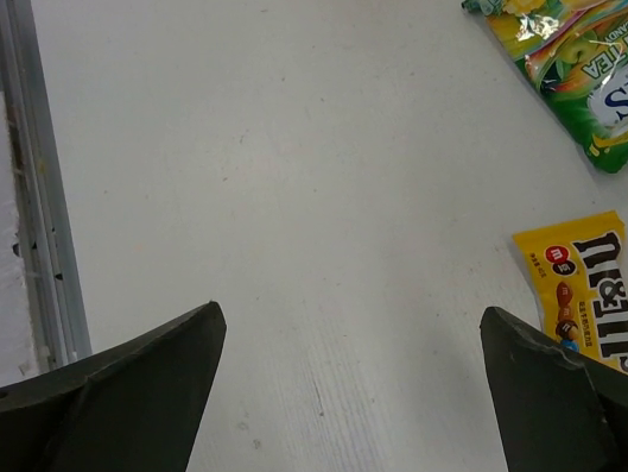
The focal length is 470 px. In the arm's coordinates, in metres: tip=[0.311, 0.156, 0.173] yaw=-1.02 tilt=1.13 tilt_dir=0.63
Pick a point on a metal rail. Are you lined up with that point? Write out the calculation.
Metal rail: at (38, 189)
Going straight down, the gripper lands at: (398, 349)
Error right in the picture ≈ -0.299 m
Error up in the picture ≈ 0.128 m
Picture right, in the arm's axes = (cos(yaw), sin(yaw)) = (cos(-1.02), sin(-1.02)) = (0.523, -0.852)
Picture up, in the arm's axes = (-sin(yaw), cos(yaw)) = (0.852, 0.523)
Move = error right × picture right + error up × picture up = -0.299 × (0.523, -0.852) + 0.128 × (0.852, 0.523) = (-0.047, 0.322) m
New position = tip + move = (0.311, 0.156) + (-0.047, 0.322) = (0.264, 0.478) m
Distance to move = √((-0.047)² + 0.322²) = 0.325 m
Lined up (within 0.02 m)? 0.325 ≥ 0.02, so no
